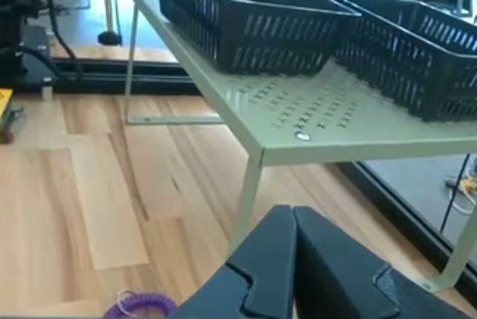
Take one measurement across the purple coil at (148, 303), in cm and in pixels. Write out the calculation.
Real span: about 4.1 cm
Opposite edges: (113, 306), (174, 302)
Span in the image = sqrt((174 - 113)^2 + (306 - 302)^2) = 61 px
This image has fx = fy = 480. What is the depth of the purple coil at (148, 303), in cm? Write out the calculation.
Depth = focal length * real span / span in the image = 480 * 4.1 / 61 = 32.3 cm
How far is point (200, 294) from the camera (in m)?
0.066
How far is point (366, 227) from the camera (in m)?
0.474
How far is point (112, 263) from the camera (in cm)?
36.0
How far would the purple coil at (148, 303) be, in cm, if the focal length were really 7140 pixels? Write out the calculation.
Depth = focal length * real span / span in the image = 7140 * 4.1 / 61 = 479.9 cm
